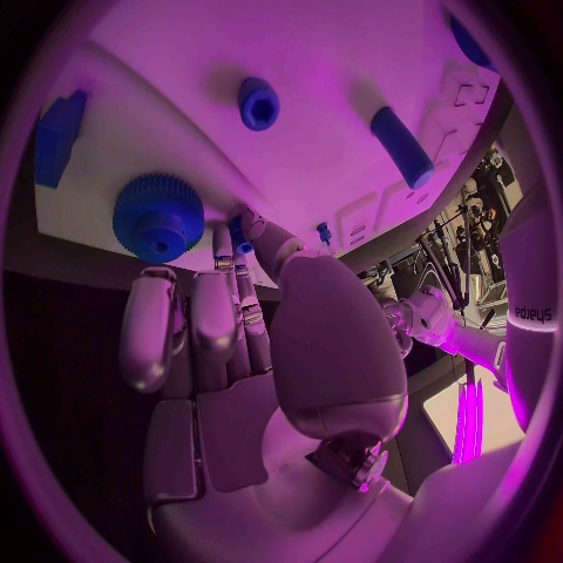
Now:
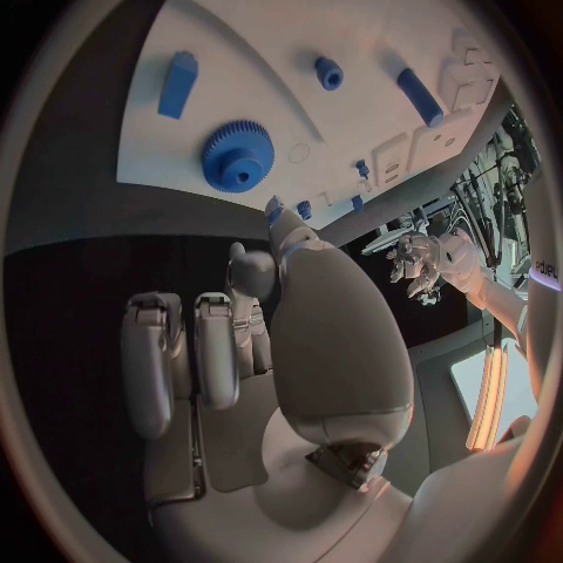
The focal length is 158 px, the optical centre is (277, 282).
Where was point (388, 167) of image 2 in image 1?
[354, 229]
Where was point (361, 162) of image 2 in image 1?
[323, 225]
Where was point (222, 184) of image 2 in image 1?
[137, 253]
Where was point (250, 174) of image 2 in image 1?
[169, 243]
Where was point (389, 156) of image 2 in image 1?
[355, 218]
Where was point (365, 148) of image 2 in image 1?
[327, 210]
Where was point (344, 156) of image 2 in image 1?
[300, 220]
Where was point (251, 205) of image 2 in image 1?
[191, 268]
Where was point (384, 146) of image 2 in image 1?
[349, 206]
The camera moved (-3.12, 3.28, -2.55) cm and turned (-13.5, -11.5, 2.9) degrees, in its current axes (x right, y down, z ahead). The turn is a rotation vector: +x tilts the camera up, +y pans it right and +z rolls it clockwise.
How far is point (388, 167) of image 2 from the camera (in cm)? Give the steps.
Same point in image 1: (354, 229)
Lens distortion: too large to triangulate
Depth by eye ≈ 17.8 cm
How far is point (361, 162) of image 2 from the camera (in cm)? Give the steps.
Same point in image 1: (323, 225)
Lens distortion: too large to triangulate
Depth by eye ≈ 16.8 cm
